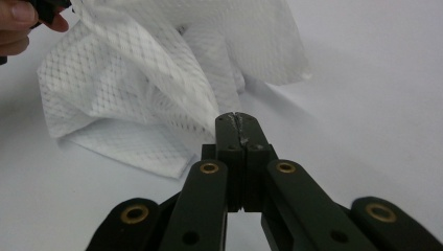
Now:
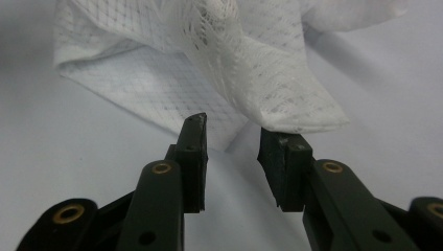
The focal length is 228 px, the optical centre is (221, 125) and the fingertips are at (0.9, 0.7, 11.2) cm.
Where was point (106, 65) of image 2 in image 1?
[94, 130]
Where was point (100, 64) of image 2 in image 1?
[89, 128]
